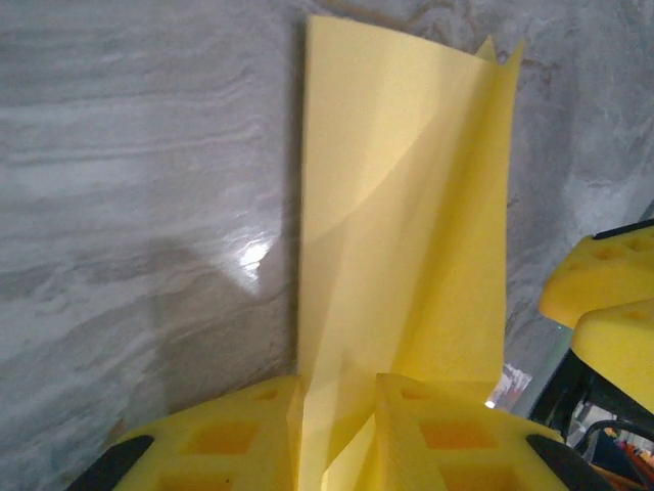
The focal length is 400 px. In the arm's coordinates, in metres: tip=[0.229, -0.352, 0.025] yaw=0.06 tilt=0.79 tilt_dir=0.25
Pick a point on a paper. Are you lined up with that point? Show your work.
Paper: pixel (407, 113)
Spot straight below the gripper: (317, 383)
Error right in the image ≈ 0.029 m
Error up in the image ≈ 0.062 m
Image right, in the arm's axes = (cos(yaw), sin(yaw)) = (cos(0.06), sin(0.06)) = (0.998, 0.060)
Image up, in the arm's axes = (-sin(yaw), cos(yaw)) = (-0.060, 0.998)
Move = error right × image right + error up × image up = 0.029 × (0.998, 0.060) + 0.062 × (-0.060, 0.998) = (0.025, 0.064) m
Target = tip + move = (0.229, -0.352) + (0.025, 0.064) = (0.254, -0.288) m
Distance to move = √(0.025² + 0.064²) = 0.069 m
Lined up (within 0.02 m)? 0.069 ≥ 0.02, so no
